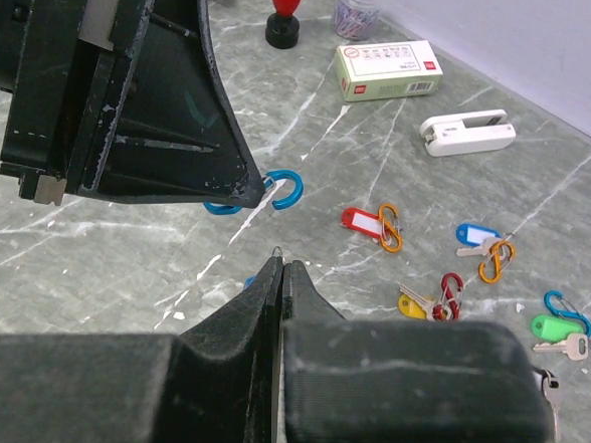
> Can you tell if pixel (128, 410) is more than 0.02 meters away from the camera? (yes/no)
Yes
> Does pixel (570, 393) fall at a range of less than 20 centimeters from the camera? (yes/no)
No
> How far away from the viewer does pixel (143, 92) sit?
That's 13.4 centimeters.
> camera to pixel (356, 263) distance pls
Its depth is about 37.4 centimeters.
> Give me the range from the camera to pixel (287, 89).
About 45.3 centimeters from the camera.
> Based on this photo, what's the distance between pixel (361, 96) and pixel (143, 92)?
I get 35.4 centimeters.
